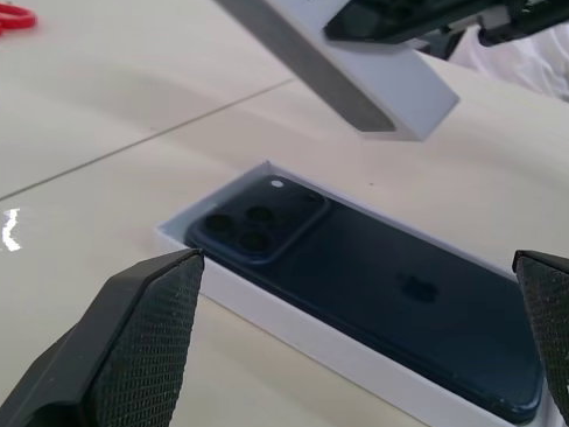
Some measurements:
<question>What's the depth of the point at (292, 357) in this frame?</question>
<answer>18.0 centimetres.</answer>
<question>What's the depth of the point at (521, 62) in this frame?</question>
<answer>92.2 centimetres.</answer>
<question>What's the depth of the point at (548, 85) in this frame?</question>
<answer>92.0 centimetres.</answer>
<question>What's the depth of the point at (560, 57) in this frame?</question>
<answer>91.1 centimetres.</answer>
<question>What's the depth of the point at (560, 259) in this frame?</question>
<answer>8.8 centimetres.</answer>
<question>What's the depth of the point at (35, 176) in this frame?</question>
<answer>25.3 centimetres.</answer>
